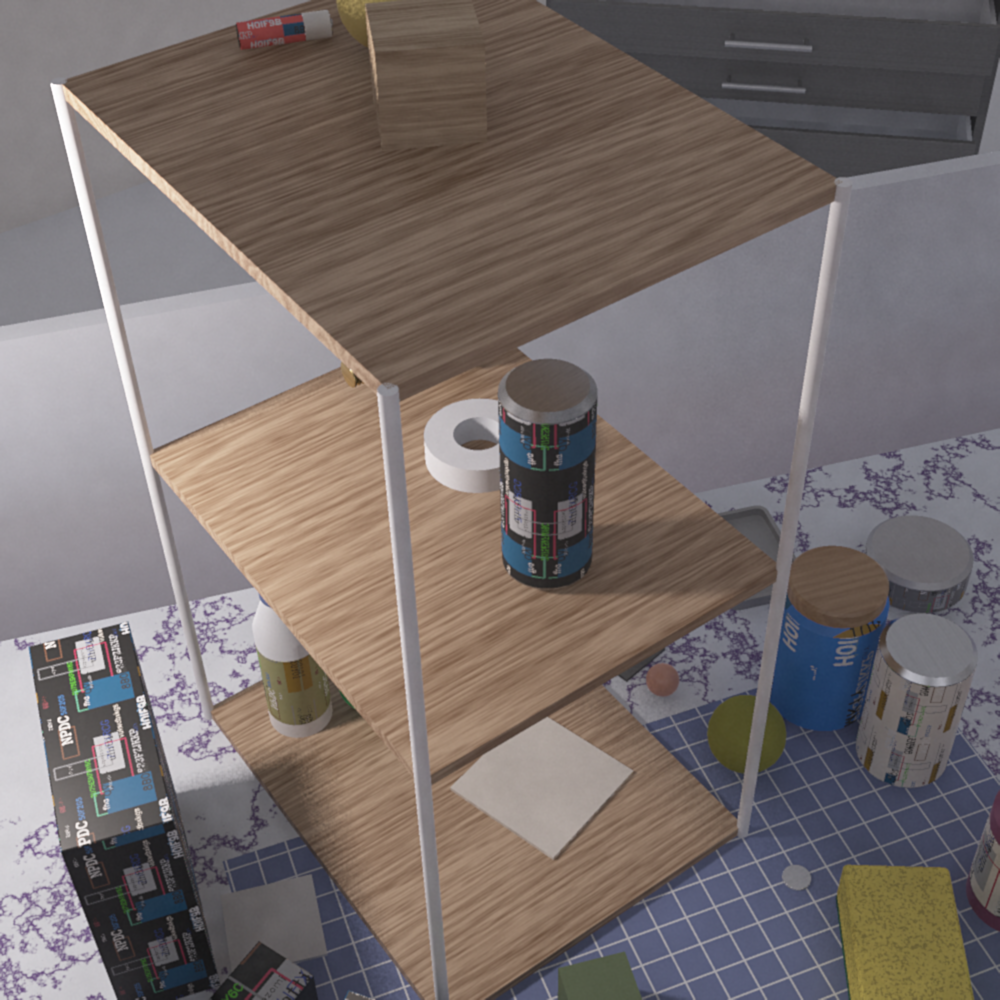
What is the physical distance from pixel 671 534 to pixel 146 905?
1.264ft

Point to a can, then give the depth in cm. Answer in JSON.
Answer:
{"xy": [915, 699], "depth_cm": 103.2}

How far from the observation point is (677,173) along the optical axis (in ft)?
2.370

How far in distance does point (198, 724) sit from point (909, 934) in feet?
1.751

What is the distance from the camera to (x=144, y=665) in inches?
47.26

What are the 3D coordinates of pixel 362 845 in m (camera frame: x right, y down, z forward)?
(-0.096, 0.241, 1.065)

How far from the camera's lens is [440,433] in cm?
95.7

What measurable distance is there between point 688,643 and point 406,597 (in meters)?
0.558

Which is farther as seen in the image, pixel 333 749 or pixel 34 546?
pixel 34 546

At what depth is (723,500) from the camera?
1324mm

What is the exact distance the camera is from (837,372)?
1.476 meters

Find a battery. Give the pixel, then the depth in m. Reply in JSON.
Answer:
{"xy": [284, 29], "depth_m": 0.815}

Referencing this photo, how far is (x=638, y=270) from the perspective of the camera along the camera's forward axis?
665 mm

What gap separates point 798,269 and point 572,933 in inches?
25.68

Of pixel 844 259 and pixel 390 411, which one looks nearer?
pixel 390 411

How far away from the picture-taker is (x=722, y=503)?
132.2 cm

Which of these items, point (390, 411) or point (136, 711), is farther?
point (136, 711)

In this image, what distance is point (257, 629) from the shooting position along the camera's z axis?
107.0cm

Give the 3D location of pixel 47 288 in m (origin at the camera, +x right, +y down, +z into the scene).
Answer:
(-0.855, -0.400, 2.883)
